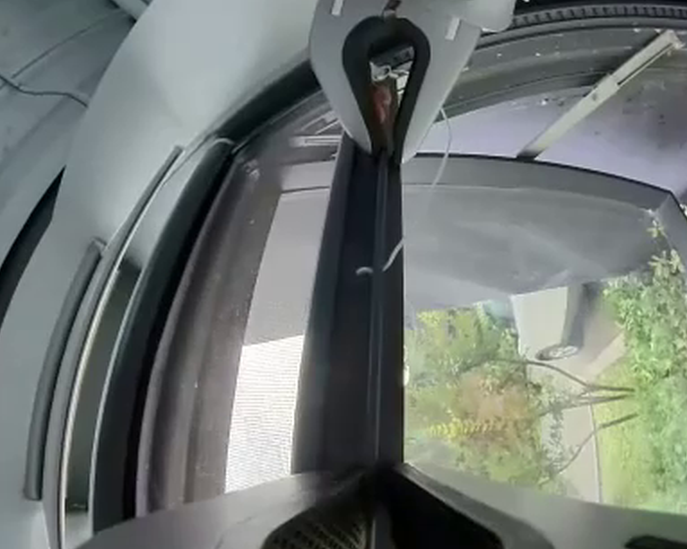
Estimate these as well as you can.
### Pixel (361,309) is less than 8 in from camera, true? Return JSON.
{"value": true}

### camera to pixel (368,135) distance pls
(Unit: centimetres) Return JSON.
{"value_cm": 17.7}

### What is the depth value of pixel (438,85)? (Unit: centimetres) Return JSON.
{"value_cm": 15.1}

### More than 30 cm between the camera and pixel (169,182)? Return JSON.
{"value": true}

